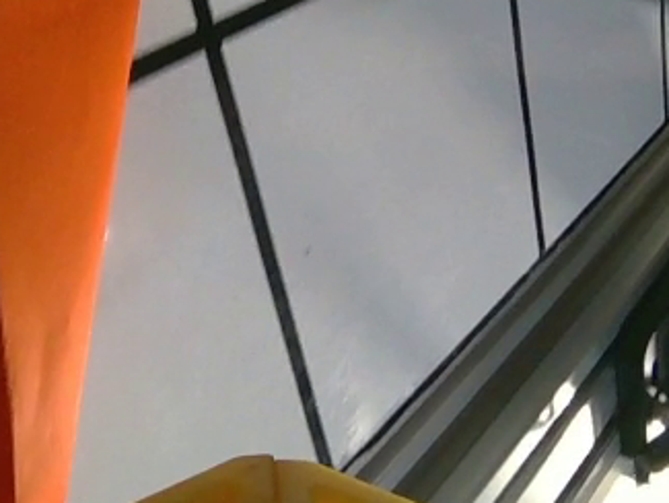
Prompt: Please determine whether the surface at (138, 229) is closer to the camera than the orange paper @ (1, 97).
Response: no

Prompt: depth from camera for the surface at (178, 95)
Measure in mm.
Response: approximately 129 mm

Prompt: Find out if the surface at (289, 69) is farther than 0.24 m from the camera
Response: no

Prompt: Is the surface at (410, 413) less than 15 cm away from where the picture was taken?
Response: no

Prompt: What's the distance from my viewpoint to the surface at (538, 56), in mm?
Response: approximately 223 mm

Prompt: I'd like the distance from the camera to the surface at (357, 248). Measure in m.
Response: approximately 0.173 m

